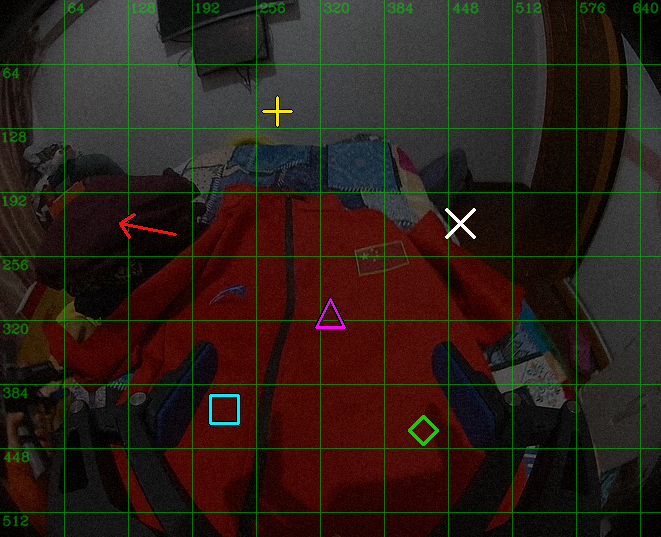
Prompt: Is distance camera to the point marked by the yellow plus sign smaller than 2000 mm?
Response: yes

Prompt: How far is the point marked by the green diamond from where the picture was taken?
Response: Around 134 mm.

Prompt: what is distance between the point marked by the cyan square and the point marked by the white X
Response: The distance is about 1378 mm.

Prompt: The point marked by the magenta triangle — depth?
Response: Around 246 mm.

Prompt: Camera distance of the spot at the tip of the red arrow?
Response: Somewhere near 268 mm.

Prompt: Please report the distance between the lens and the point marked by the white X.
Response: Close to 1218 mm.

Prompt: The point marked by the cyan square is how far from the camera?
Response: The camera is 181 mm from the point marked by the cyan square.

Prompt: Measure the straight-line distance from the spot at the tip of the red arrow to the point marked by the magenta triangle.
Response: Close to 310 mm.

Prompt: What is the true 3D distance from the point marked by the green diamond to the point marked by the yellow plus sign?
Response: That's roughly 1453 mm.

